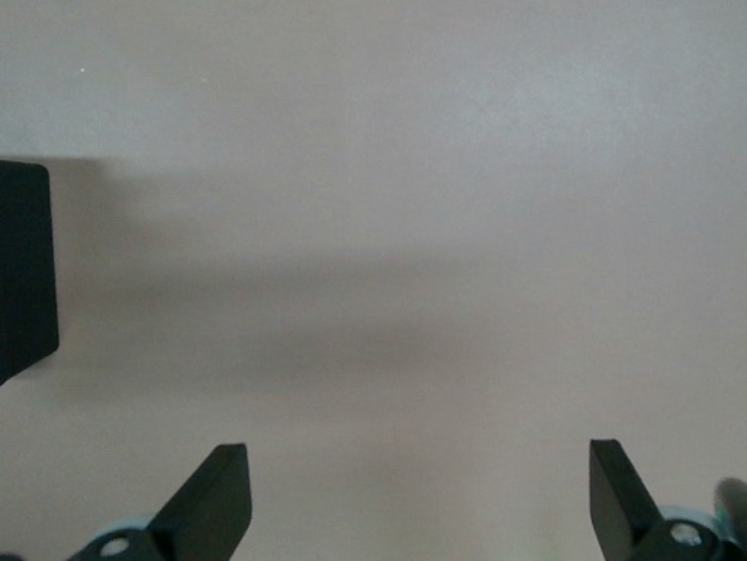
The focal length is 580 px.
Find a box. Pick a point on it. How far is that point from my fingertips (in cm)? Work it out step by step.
Where the fingertips would meet: at (419, 451), depth ≈ 16.4 cm
Box: at (14, 267), depth ≈ 58.7 cm
Ahead = object depth - fingertip depth = 58.7 - 16.4 = 42.3 cm
Right of the fingertips ≈ -44.4 cm
Down from the fingertips ≈ -3.2 cm
Distance = √(ahead² + right² + down²) = √(42.3² + (-44.4)² + (-3.2)²) = 61.4 cm
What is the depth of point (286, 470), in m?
0.687
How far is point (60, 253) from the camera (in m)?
0.660
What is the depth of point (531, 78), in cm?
62.4
